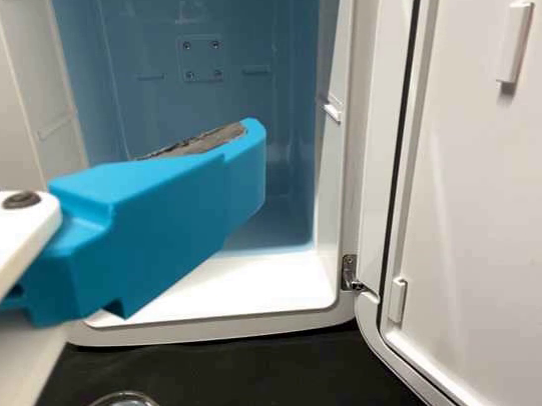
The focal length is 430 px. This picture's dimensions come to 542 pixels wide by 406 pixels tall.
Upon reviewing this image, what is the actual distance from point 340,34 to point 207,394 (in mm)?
269

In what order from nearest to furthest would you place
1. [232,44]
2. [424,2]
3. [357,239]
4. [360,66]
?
[424,2] → [360,66] → [357,239] → [232,44]

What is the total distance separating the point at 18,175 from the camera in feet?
0.893

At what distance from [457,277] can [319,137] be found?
15.8cm

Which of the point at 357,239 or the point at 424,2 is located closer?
the point at 424,2

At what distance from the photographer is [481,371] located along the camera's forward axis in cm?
26.1

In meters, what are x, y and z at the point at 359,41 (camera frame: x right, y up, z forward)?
(0.055, 0.101, 0.275)

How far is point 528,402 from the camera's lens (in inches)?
9.40

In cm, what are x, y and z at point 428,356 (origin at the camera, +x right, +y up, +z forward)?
(10.3, -10.1, 29.5)

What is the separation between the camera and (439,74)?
0.788 feet

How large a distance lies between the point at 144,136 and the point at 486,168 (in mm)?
337

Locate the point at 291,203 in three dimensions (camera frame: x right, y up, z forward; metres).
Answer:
(0.023, -0.001, 0.502)

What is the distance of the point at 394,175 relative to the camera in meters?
0.279

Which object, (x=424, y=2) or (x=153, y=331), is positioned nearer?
(x=424, y=2)

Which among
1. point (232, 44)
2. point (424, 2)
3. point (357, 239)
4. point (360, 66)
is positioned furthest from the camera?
point (232, 44)

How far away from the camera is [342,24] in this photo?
0.949 feet

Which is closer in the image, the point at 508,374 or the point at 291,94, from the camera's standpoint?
the point at 508,374

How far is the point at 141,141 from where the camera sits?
1.505 ft

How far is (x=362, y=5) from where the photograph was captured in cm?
26.7

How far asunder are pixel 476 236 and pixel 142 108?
33.4 centimetres

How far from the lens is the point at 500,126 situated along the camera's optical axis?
21.8 cm

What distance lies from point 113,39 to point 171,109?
0.084 meters
